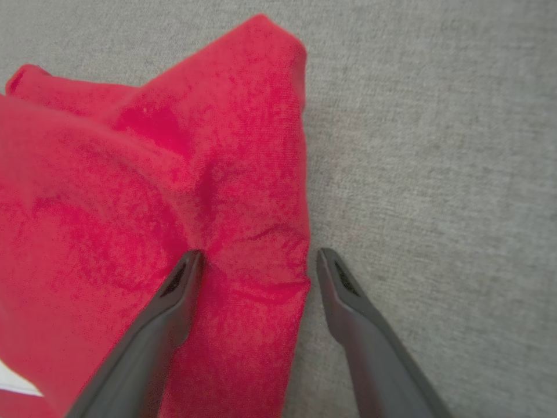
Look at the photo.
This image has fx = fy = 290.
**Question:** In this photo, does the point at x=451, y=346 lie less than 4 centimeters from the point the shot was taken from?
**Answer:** No

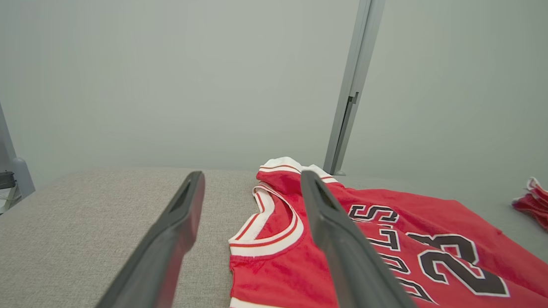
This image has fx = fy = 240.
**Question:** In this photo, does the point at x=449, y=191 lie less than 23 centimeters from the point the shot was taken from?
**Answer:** No

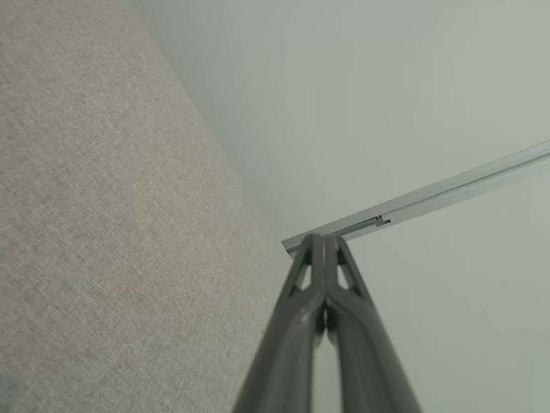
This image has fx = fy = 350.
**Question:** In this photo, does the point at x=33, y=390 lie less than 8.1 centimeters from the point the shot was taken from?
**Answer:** No

